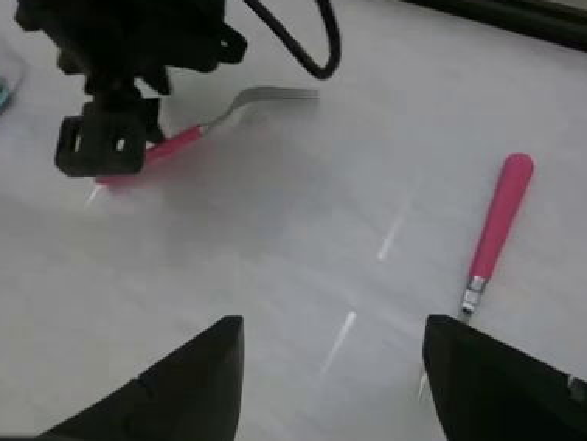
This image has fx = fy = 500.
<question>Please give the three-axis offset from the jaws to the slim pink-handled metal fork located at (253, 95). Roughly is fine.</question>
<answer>left 0.04 m, up 0.03 m, forward 0.34 m</answer>
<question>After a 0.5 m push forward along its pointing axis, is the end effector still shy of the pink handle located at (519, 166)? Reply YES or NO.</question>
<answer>NO</answer>
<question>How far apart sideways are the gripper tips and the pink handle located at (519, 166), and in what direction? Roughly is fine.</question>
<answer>right 0.15 m</answer>
